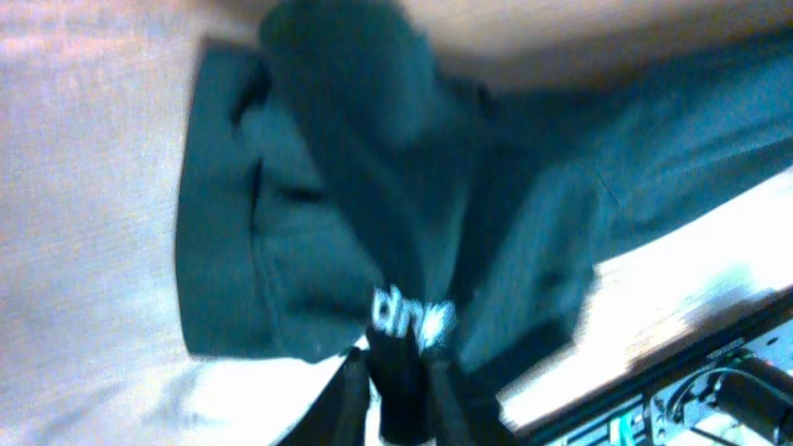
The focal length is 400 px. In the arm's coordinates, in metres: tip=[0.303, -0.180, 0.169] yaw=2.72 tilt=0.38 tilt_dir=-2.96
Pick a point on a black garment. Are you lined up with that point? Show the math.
Black garment: at (376, 177)
Spot straight below the gripper: (312, 215)
Error right in the image ≈ 0.039 m
Error up in the image ≈ 0.023 m
Image right, in the arm's axes = (cos(yaw), sin(yaw)) = (cos(2.72), sin(2.72)) = (-0.912, 0.409)
Image up, in the arm's axes = (-sin(yaw), cos(yaw)) = (-0.409, -0.912)
Move = error right × image right + error up × image up = 0.039 × (-0.912, 0.409) + 0.023 × (-0.409, -0.912) = (-0.045, -0.005) m
Goal = tip + move = (0.303, -0.180) + (-0.045, -0.005) = (0.258, -0.185) m
Length of the move = √((-0.045)² + (-0.005)²) = 0.045 m
Lined up (within 0.02 m)? 0.045 ≥ 0.02, so no
